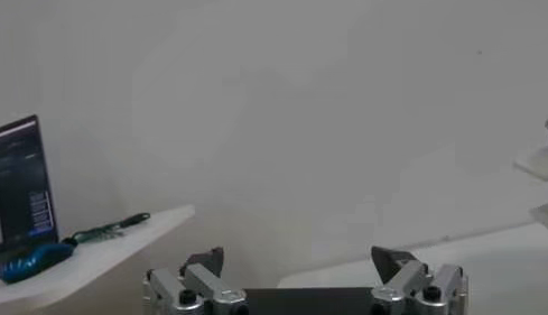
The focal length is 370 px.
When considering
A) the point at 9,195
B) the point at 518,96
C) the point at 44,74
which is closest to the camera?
the point at 518,96

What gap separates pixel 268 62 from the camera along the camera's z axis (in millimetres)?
744

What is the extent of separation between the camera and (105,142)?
2.799 feet

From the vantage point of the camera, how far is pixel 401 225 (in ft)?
2.440

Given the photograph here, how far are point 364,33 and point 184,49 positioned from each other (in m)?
0.368

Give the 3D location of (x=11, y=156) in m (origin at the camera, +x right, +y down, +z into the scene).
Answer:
(-0.525, -0.002, 0.737)

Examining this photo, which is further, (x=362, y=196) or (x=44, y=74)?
(x=44, y=74)

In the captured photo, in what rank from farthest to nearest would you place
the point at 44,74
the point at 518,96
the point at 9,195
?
the point at 44,74, the point at 9,195, the point at 518,96

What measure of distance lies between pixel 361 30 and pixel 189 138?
0.415 meters

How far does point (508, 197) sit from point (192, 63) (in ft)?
2.233

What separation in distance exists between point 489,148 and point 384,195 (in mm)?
210

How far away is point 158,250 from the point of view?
2.866ft

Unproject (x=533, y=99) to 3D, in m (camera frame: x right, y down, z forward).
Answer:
(0.465, -0.104, 0.650)

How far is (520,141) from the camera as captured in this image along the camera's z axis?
0.668 m

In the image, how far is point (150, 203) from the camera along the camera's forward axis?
0.854 meters

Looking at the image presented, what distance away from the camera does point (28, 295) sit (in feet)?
1.290

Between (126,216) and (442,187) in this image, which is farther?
(126,216)

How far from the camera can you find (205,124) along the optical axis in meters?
0.795

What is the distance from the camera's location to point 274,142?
0.769 metres

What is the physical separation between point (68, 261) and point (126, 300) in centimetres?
46.4

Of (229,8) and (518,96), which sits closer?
(518,96)

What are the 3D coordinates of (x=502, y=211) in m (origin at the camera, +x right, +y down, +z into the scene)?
(0.440, 0.103, 0.697)

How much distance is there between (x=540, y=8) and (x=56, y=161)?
105.0 centimetres
